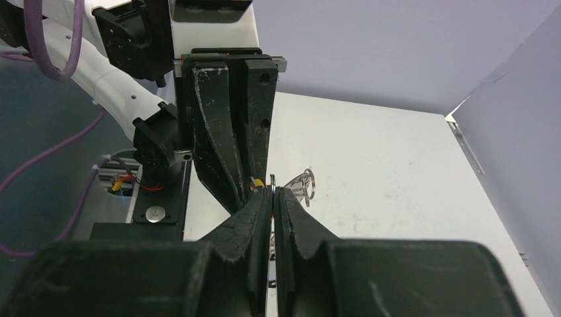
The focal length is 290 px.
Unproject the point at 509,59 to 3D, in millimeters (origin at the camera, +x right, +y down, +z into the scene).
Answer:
(584, -248, 716)

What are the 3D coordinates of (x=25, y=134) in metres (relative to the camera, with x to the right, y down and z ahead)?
(-0.443, -0.041, 0.497)

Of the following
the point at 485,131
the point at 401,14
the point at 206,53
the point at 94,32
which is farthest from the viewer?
the point at 485,131

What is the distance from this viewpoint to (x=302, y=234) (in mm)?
85

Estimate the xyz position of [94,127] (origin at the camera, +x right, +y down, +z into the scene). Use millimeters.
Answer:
(-348, -57, 538)

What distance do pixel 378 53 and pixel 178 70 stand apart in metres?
0.61

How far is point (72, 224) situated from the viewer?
429mm

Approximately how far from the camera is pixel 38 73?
22.70 inches

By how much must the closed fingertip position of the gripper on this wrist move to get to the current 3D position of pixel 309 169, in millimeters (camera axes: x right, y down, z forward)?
(65, 5, 429)

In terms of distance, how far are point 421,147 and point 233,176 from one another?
689 millimetres

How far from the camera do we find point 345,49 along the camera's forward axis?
2.190 ft

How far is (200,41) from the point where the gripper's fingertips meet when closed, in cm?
11.0

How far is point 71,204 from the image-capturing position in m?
0.45

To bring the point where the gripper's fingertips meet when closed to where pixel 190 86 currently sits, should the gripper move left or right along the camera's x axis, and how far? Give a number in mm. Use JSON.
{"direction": "left", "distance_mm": 55}

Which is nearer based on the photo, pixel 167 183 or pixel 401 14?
pixel 167 183

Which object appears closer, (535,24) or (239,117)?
(239,117)

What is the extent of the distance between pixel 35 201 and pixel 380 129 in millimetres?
727

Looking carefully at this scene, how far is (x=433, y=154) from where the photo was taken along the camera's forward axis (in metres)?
0.75

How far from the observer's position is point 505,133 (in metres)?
0.72

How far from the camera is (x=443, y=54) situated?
0.70 m

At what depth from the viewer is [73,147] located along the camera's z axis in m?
0.51

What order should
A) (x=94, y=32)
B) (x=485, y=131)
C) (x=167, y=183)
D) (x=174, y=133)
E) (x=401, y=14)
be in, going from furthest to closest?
1. (x=485, y=131)
2. (x=401, y=14)
3. (x=167, y=183)
4. (x=174, y=133)
5. (x=94, y=32)

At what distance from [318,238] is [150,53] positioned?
0.26m

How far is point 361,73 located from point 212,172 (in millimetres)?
622

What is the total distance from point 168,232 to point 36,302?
46.9 centimetres

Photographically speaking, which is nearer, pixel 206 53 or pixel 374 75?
pixel 206 53

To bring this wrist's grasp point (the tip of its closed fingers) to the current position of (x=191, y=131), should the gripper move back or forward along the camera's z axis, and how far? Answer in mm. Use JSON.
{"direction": "forward", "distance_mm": 73}
